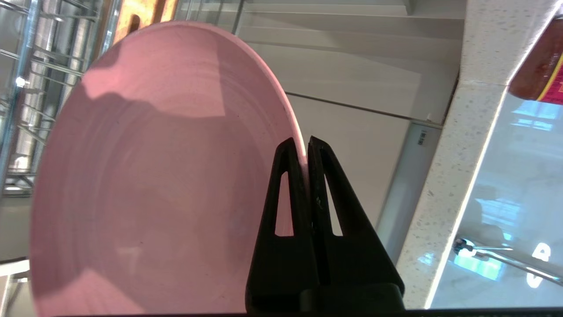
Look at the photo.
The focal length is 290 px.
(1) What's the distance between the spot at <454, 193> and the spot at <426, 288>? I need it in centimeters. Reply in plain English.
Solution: The distance from the spot at <454, 193> to the spot at <426, 288> is 10.1 cm.
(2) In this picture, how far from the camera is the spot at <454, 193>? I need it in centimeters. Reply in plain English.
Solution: Looking through the camera, the spot at <454, 193> is about 28.2 cm away.
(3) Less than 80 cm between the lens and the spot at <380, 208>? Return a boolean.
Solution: true
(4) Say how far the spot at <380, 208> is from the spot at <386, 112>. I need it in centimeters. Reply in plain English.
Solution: The vector from the spot at <380, 208> to the spot at <386, 112> has a length of 11.4 cm.
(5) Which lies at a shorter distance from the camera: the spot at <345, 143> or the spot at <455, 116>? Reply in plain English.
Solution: Depth-wise, of the spot at <345, 143> and the spot at <455, 116>, the nearer is the spot at <455, 116>.
